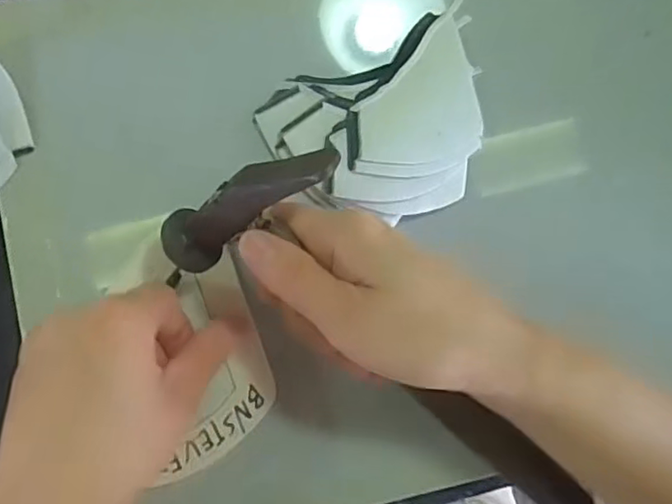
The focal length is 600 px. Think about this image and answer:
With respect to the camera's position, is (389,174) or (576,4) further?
(576,4)

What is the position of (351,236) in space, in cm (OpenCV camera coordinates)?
(0.5, -0.7, 24.8)

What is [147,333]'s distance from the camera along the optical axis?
0.254m

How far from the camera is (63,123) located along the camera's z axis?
0.963 ft

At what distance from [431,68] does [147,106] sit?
0.152 metres

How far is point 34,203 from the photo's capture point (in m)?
0.292

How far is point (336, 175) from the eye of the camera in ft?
0.985

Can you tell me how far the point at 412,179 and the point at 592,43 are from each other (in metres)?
0.147

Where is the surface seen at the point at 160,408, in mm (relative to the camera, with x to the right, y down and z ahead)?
(-73, 63, 251)

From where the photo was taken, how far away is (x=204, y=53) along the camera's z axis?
0.316m

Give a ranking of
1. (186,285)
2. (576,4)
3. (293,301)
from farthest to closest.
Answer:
1. (576,4)
2. (186,285)
3. (293,301)

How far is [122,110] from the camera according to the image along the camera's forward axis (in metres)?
0.308

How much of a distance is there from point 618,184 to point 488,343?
17.1 cm

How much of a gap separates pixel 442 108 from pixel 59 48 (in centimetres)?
19.9

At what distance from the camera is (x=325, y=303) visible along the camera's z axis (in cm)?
23.9

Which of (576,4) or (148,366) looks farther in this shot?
(576,4)

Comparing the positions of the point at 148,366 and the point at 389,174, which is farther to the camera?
the point at 389,174

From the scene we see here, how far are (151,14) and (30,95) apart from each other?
0.250ft

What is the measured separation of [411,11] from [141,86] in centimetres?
15.3

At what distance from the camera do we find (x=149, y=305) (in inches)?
10.17

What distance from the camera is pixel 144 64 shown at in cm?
30.8

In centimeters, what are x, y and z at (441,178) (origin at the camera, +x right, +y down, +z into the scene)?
(5.2, -3.9, 31.4)

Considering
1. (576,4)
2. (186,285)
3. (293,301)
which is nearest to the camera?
(293,301)
